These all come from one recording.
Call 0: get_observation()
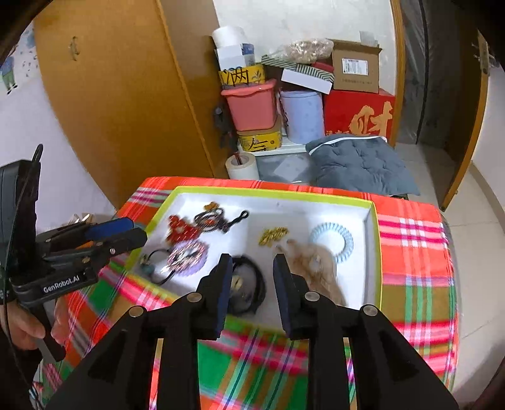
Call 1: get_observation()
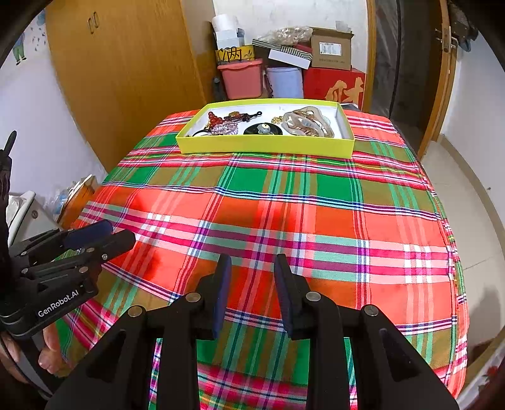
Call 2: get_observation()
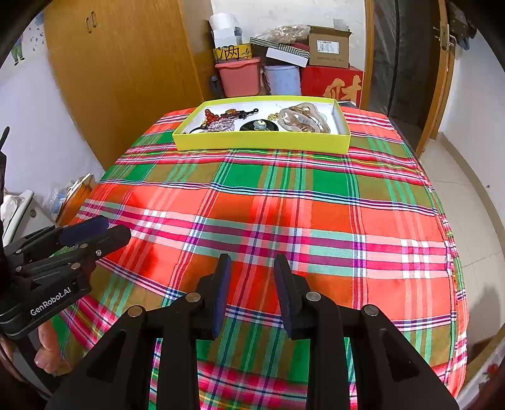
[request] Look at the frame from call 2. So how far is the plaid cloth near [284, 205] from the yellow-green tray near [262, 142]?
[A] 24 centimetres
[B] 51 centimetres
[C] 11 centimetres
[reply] [C]
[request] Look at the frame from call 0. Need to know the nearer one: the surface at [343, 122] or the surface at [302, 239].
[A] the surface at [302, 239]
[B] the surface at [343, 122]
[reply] [A]
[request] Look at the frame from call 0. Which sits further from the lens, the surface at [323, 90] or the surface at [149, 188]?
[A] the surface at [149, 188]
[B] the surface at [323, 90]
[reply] [B]
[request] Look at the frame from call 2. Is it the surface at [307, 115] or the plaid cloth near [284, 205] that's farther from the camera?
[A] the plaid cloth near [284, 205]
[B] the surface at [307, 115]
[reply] [B]
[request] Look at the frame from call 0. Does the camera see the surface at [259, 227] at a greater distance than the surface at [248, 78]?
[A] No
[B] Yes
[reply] [A]
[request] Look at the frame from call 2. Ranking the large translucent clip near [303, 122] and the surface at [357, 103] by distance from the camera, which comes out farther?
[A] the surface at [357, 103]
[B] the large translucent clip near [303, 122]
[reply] [A]
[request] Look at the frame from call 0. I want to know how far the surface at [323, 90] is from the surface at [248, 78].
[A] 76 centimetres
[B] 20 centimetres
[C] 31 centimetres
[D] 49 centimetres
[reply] [C]
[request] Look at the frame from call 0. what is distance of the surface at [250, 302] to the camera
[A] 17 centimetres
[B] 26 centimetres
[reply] [A]
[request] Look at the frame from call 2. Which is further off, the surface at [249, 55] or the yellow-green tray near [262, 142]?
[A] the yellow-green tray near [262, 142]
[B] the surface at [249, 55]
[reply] [B]
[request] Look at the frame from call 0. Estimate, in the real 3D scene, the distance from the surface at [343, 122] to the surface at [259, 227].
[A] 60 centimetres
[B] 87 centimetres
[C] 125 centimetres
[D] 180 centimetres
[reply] [B]
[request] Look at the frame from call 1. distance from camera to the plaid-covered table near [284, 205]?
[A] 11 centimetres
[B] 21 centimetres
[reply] [B]
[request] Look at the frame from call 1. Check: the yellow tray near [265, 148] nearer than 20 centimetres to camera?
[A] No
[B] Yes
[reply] [A]
